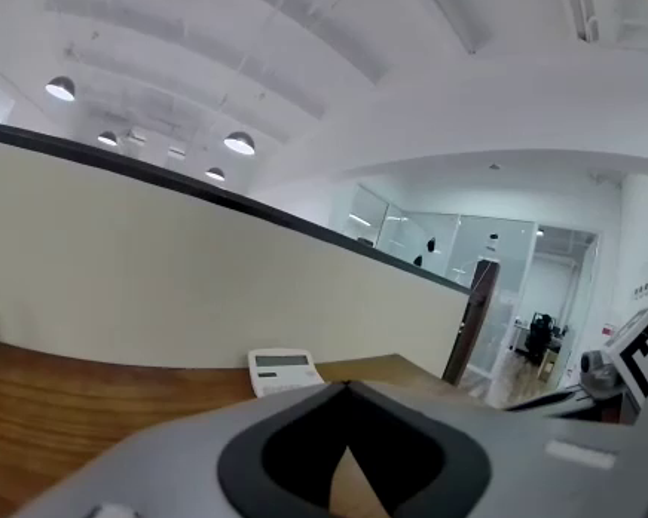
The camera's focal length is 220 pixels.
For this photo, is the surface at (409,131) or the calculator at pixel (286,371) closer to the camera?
The calculator at pixel (286,371)

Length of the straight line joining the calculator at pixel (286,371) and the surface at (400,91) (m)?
3.461 metres

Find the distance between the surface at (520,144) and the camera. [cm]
135.6 centimetres

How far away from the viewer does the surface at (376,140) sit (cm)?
275.3 centimetres

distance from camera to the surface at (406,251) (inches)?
159.3 inches

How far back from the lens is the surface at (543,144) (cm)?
120.6 centimetres

